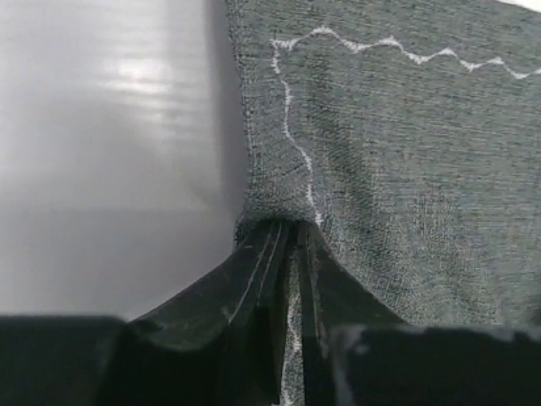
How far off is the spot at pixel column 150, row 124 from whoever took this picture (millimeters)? 129 mm.
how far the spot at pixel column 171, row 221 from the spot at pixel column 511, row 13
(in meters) 0.130 m.
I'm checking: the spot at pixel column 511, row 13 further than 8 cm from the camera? Yes.
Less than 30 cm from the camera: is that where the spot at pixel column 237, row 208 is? Yes.
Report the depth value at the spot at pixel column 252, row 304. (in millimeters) 89 mm.
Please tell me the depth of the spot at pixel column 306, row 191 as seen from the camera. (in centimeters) 14.8 cm.
